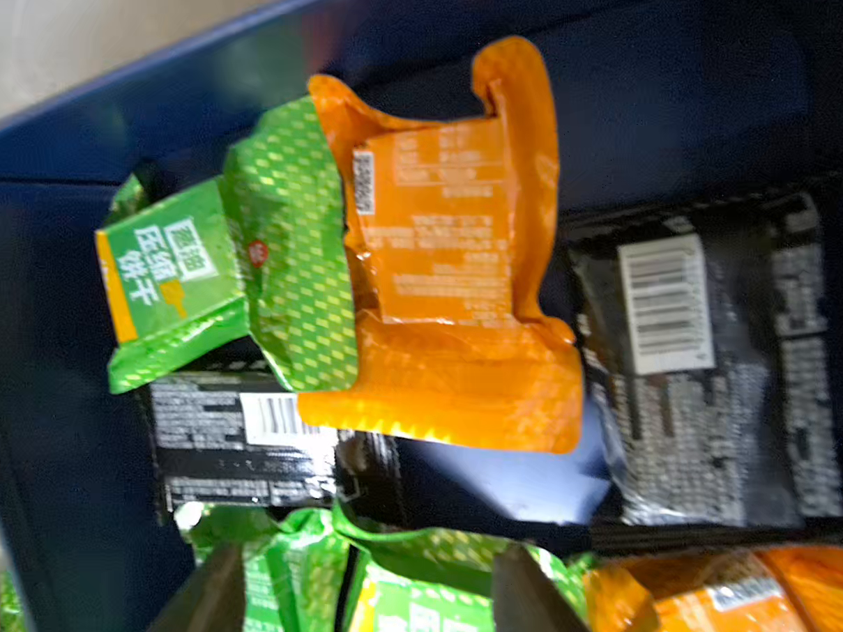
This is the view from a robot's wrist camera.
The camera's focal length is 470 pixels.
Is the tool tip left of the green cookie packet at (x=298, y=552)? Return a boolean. false
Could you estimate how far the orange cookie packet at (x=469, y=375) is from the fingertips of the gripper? about 4.8cm
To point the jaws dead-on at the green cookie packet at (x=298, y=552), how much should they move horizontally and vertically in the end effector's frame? left by 1.7cm; down by 3.1cm
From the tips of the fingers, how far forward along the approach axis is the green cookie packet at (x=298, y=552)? about 2.6cm
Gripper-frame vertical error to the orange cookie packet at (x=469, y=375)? up by 2.1cm
